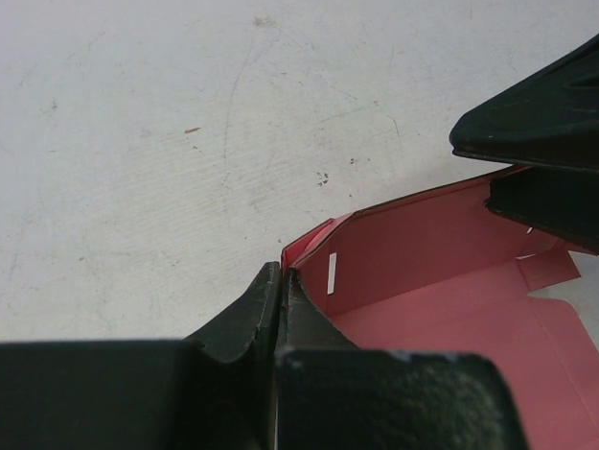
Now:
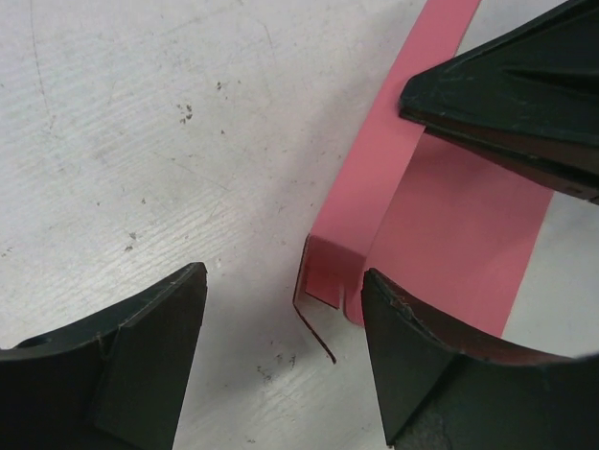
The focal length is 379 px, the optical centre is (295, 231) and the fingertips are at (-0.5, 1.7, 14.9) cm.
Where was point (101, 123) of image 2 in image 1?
[259, 180]
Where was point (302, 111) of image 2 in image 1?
[419, 185]
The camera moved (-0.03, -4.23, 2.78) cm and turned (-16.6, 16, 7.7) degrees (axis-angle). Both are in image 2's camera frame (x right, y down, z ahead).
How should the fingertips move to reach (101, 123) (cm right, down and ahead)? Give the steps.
Match in image 1: (259, 180)
Lens distortion: small
With the camera's turn undone = (259, 180) rotated by (16.6, -16, -7.7) degrees = (121, 65)
Disparity in y = 65 − 123 = -58 px
Pixels from centre = 65 − 231 = -166 px
Depth = (focal length × move down − pixels from centre × move ahead) / disparity = (379 × (-4.23) − (-166) × 2.78) / (-58) = (-1603.17 − (-461.48)) / (-58) = -1141.69 / (-58) = 19.7 cm
Right of the camera = (x − centre x) × depth / focal length = (101 − 295) × 19.7 / 379 = -10.1 cm
Down from the camera = (y − centre y) × depth / focal length = (123 − 231) × 19.7 / 379 = -5.6 cm
Offset = (right, down, depth) − fingertips = (-10.1, -5.6, 19.7) − (-0.5, 1.7, 14.9) = (-9.6, -7.3, 4.8) cm
Between the fingers? no
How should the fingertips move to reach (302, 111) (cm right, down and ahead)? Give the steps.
Match in image 1: (419, 185)
Lens distortion: small
With the camera's turn undone = (419, 185) rotated by (16.6, -16, -7.7) degrees = (299, 61)
Disparity in y = 61 − 111 = -50 px
Pixels from centre = 61 − 231 = -170 px
Depth = (focal length × move down − pixels from centre × move ahead) / disparity = (379 × (-4.23) − (-170) × 2.78) / (-50) = (-1603.17 − (-472.6)) / (-50) = -1130.57 / (-50) = 22.6 cm
Right of the camera = (x − centre x) × depth / focal length = (302 − 295) × 22.6 / 379 = 0.4 cm
Down from the camera = (y − centre y) × depth / focal length = (111 − 231) × 22.6 / 379 = -7.2 cm
Offset = (right, down, depth) − fingertips = (0.4, -7.2, 22.6) − (-0.5, 1.7, 14.9) = (0.9, -8.9, 7.7) cm
Between the fingers? no
